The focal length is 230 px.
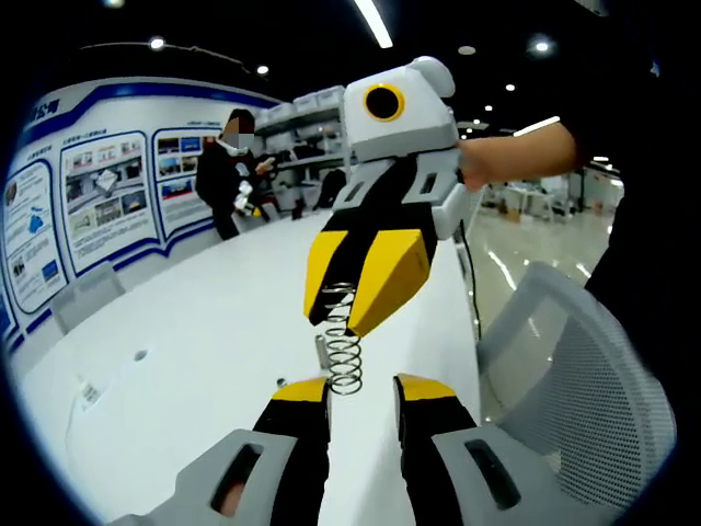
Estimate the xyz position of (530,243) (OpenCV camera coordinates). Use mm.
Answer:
(2696, -379, 2870)

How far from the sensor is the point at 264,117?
7.564ft

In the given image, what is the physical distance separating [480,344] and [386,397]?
0.570 feet

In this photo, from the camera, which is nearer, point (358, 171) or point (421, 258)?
point (421, 258)

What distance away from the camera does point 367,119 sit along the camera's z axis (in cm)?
13.6

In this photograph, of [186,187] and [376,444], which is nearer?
[376,444]

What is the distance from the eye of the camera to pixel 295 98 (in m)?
3.264

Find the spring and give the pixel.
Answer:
(345,351)

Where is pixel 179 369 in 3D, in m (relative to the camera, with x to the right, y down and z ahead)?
(-0.312, 0.178, 0.288)

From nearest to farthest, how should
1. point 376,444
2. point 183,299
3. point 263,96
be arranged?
point 376,444 → point 183,299 → point 263,96

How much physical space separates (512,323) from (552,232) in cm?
457.9

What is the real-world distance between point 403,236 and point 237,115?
5.629 ft

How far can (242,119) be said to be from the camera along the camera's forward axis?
1.217 m

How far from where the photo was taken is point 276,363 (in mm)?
325

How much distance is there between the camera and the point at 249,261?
0.795 m

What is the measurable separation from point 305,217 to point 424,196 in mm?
1571

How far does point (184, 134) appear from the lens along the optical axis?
5.232ft

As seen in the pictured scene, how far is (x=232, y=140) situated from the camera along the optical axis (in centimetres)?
126.3
